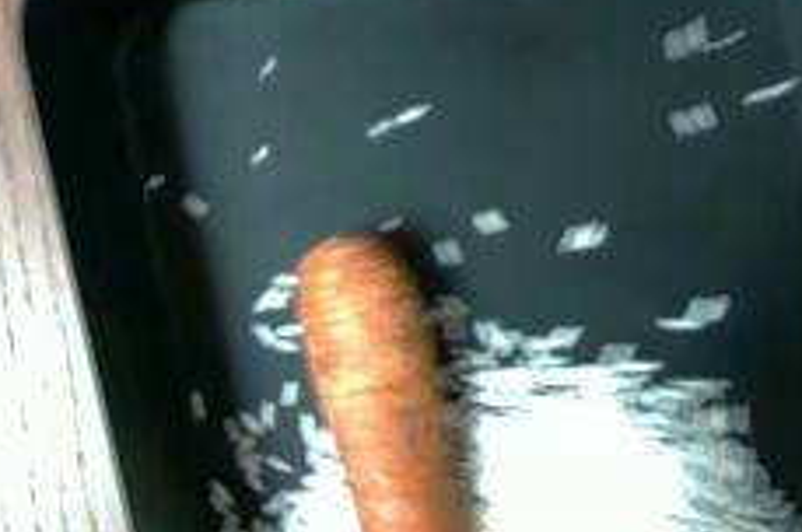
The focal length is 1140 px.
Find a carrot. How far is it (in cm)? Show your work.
Location: (369, 344)
Endpoints: (357, 515), (457, 494)
Size in pixels = √((457 - 357)² + (515 - 494)²) = 102 px
Actual size ≈ 2.3 cm
Depth = focal length · actual size / size in pixels = 1140 · 2.3 / 102 = 25.7 cm
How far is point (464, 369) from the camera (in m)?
0.28
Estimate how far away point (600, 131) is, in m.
0.28
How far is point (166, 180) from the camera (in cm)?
26.4
